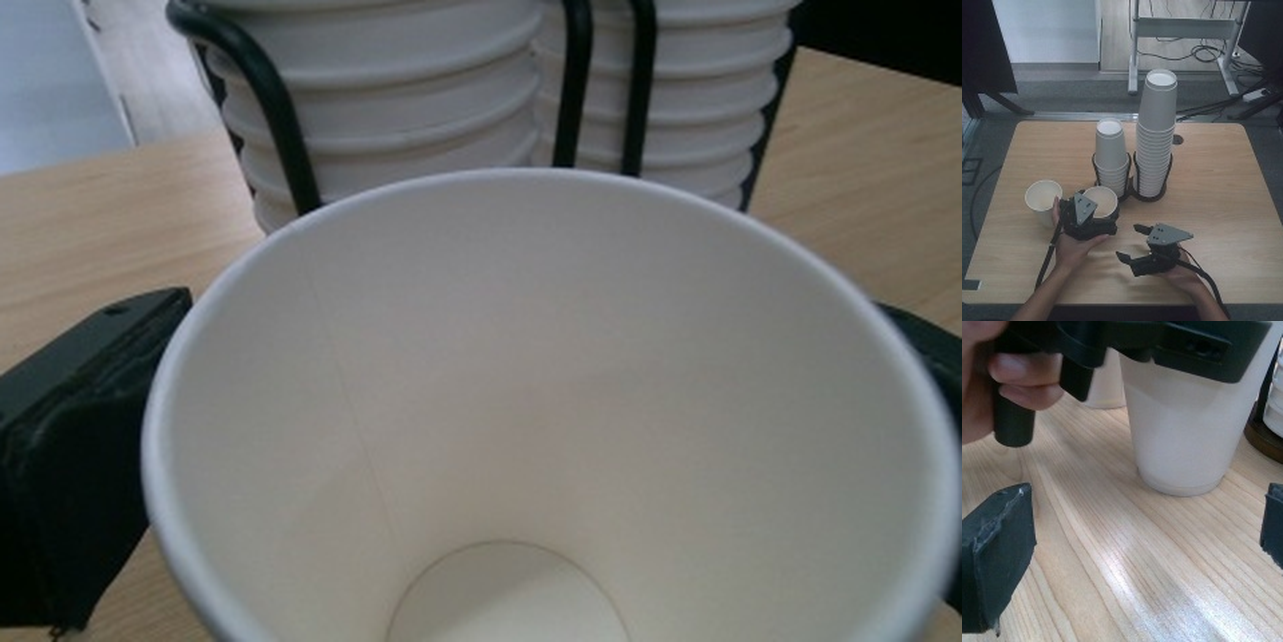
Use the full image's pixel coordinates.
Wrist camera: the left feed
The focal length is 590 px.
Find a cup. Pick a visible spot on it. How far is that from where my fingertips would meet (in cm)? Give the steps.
Where the fingertips would meet: pixel (510, 327), depth ≈ 11.2 cm
Cup: pixel (535, 439), depth ≈ 11.4 cm
Forward = object depth - fingertip depth = 11.4 - 11.2 = 0.2 cm
Right of the fingertips ≈ 0.5 cm
Down from the fingertips ≈ 2.2 cm
Straight-line distance = √(forward² + right² + down²) = √(0.2² + 0.5² + 2.2²) = 2.3 cm
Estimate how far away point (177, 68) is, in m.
2.564
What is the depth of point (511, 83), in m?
0.140
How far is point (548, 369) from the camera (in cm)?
10.3
